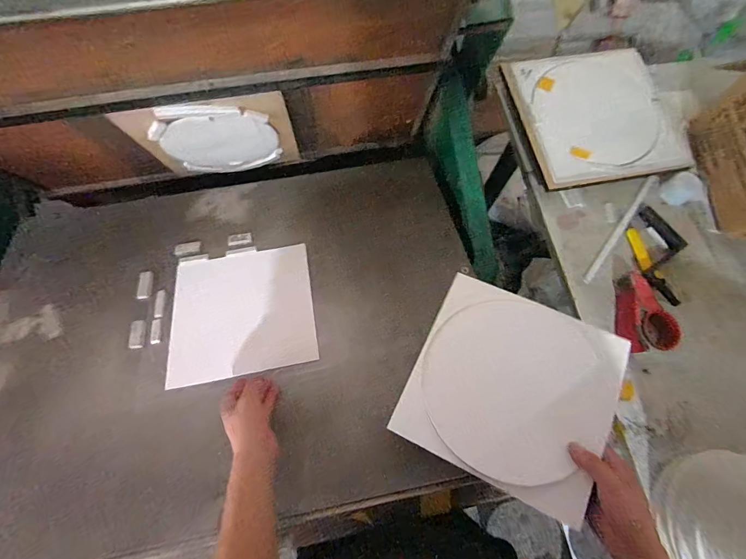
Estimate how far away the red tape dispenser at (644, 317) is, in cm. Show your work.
Edge pixels: (618, 279), (671, 350)
Real size ≈ 18.1 cm
Size in pixels = √((671 − 618)² + (350 − 279)²) = 89 px
Focal length ≈ 370 px
Distance from the camera = focal length × real size ÷ size in pixels = 370 × 18.1 ÷ 89 = 75.2 cm
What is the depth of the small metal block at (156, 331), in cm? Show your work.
Edge pixels: (157, 318), (154, 344)
Real size ≈ 4.7 cm
Size in pixels = √((157 − 154)² + (344 − 318)²) = 26 px
Distance from the camera = focal length × real size ÷ size in pixels = 370 × 4.7 ÷ 26 = 66.9 cm
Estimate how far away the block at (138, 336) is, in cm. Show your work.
Edge pixels: (139, 320), (135, 349)
Real size ≈ 5.3 cm
Size in pixels = √((139 − 135)² + (349 − 320)²) = 29 px
Distance from the camera = focal length × real size ÷ size in pixels = 370 × 5.3 ÷ 29 = 67.6 cm
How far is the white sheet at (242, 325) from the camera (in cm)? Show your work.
Edge pixels: (170, 330), (314, 309)
Real size ≈ 27.2 cm
Size in pixels = √((314 − 170)² + (330 − 309)²) = 146 px
Distance from the camera = focal length × real size ÷ size in pixels = 370 × 27.2 ÷ 146 = 68.9 cm
